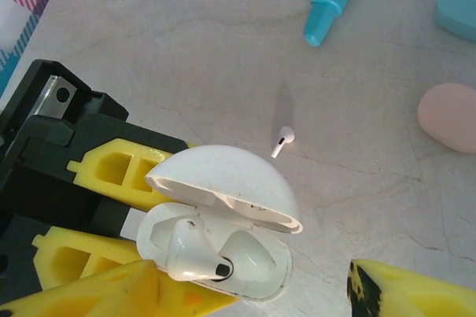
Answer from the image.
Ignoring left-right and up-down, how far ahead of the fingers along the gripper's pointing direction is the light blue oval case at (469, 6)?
About 19.7 centimetres.
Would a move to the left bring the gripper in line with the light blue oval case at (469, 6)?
No.
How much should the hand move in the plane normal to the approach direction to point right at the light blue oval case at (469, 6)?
16.8 centimetres to the right, 7.4 centimetres up.
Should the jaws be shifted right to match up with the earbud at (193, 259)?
No.
